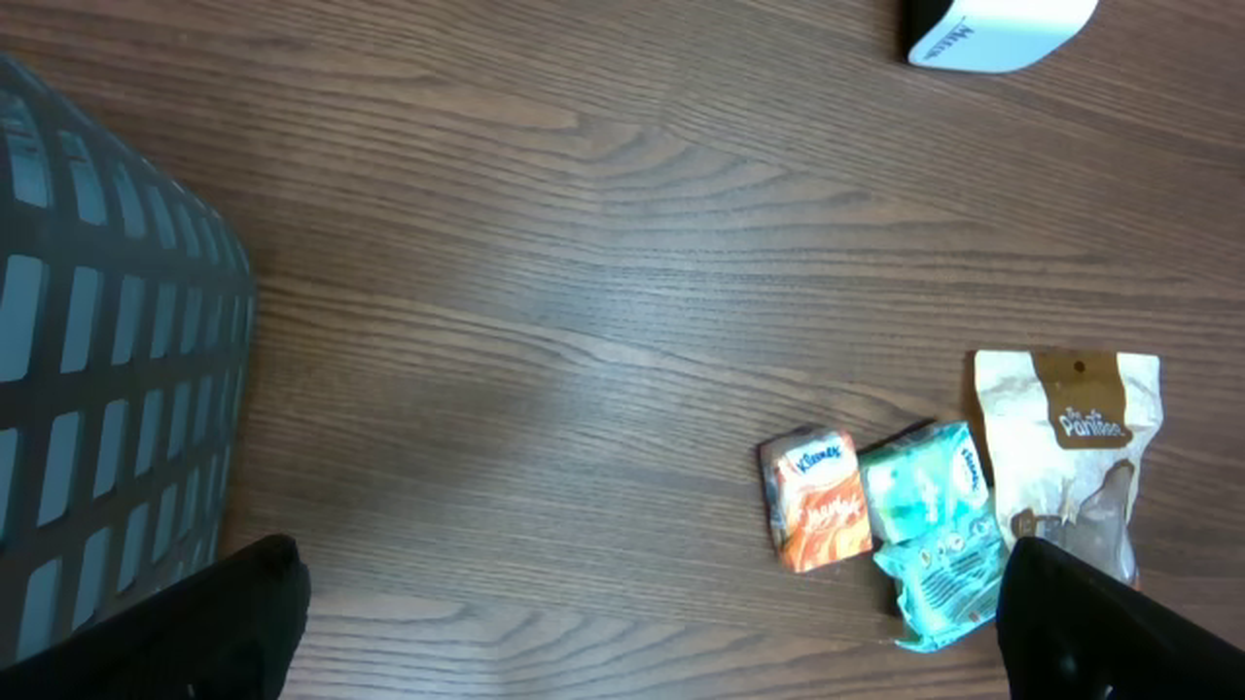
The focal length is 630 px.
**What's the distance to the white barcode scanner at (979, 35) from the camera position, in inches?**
About 14.4 inches.

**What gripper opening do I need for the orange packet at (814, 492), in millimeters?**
About 56 millimeters.

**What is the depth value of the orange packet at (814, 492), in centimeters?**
About 36.1 centimeters.

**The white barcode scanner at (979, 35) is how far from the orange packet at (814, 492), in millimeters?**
About 284 millimeters.

